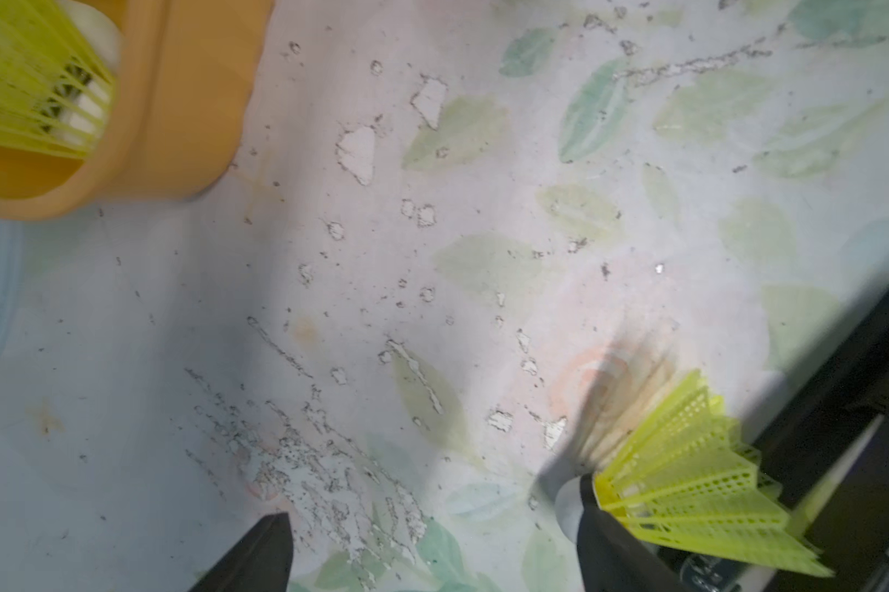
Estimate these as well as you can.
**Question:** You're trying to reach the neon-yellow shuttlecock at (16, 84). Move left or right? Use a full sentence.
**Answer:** With respect to the fingers, the neon-yellow shuttlecock at (16, 84) is located on the left.

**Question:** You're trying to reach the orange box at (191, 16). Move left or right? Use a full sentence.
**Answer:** With respect to the fingers, the orange box is located on the left.

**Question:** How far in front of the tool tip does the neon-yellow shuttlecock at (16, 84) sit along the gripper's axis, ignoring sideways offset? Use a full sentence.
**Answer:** The approach depth from the fingertips to the neon-yellow shuttlecock at (16, 84) is about 74 mm.

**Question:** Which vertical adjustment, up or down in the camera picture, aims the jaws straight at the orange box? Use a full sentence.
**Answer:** As shown by the wrist cam, the gripper reaches the orange box in aim by moving up.

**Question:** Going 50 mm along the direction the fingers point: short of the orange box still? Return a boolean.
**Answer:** True

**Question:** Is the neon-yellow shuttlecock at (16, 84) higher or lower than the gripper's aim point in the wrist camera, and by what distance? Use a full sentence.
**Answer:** The TCP, moving up or down in the tool frame to center on the neon-yellow shuttlecock at (16, 84), needs to go 95 mm up.

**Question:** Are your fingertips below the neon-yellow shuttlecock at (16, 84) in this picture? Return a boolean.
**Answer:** True.

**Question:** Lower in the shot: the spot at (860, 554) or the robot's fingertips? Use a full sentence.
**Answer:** In the shot, the spot at (860, 554) appears lower than the robot's fingertips.

